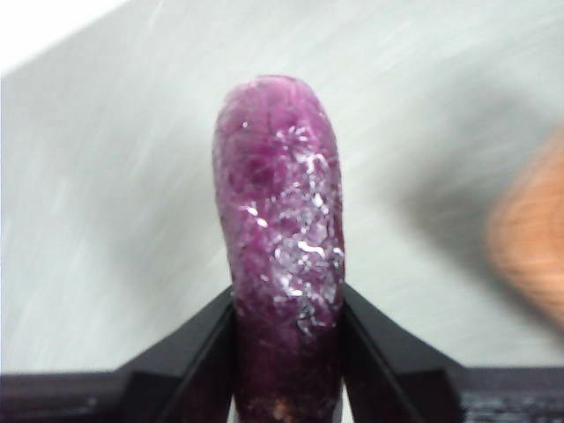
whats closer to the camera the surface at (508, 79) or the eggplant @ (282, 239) the eggplant @ (282, 239)
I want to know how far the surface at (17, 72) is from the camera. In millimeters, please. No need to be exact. 496 mm
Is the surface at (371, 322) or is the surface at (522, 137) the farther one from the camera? the surface at (522, 137)
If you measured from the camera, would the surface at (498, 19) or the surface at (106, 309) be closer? the surface at (106, 309)
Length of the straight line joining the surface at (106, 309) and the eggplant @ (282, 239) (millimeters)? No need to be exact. 348 mm
